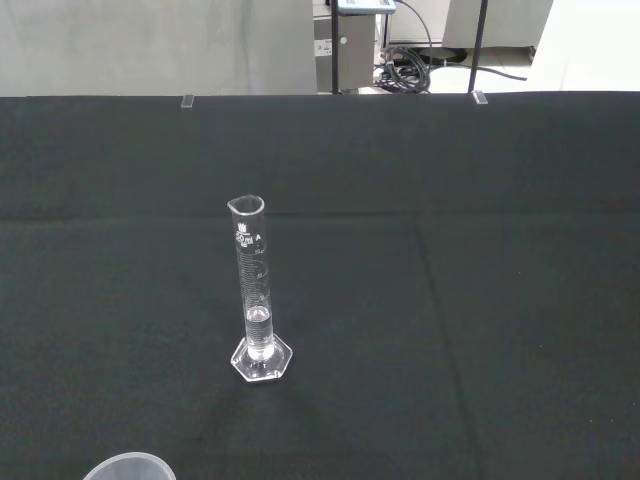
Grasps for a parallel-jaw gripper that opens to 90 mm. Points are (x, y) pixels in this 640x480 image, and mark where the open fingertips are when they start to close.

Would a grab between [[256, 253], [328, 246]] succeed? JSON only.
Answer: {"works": false, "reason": "finger_hits_object"}

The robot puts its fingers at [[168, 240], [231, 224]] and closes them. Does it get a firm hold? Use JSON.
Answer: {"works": false, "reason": "finger_hits_object"}

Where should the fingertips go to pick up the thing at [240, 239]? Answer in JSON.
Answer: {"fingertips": [[218, 235], [278, 230]]}

